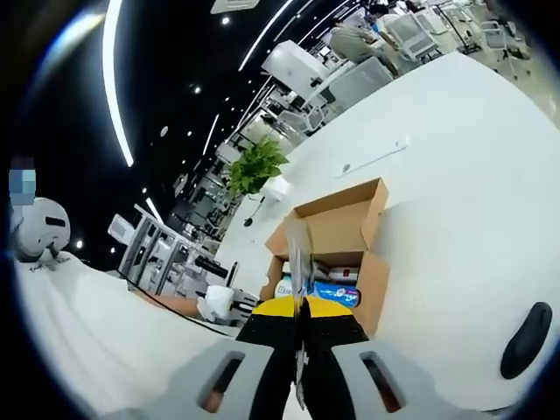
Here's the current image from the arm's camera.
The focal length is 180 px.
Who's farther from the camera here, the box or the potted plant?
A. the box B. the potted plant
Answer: B
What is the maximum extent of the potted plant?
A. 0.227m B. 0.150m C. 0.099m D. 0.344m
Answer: D
